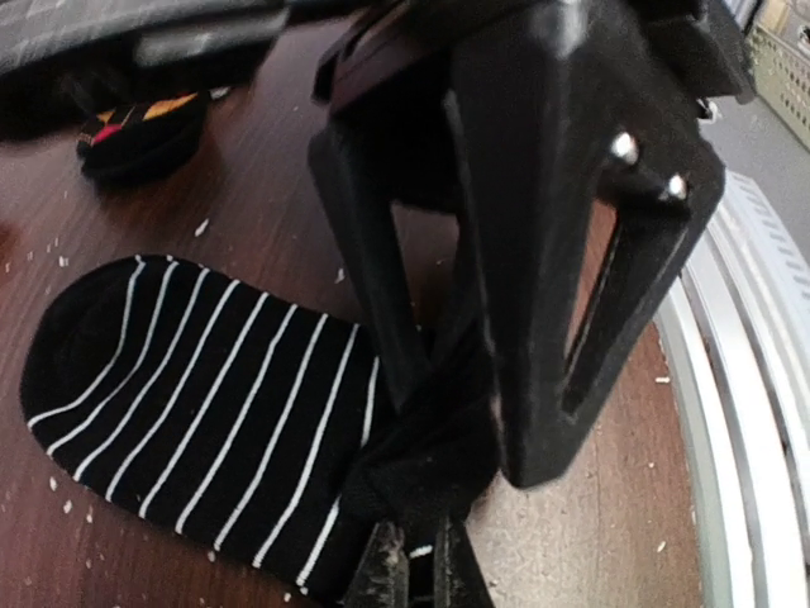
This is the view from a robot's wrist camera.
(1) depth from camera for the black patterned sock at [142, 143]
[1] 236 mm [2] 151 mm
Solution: [2]
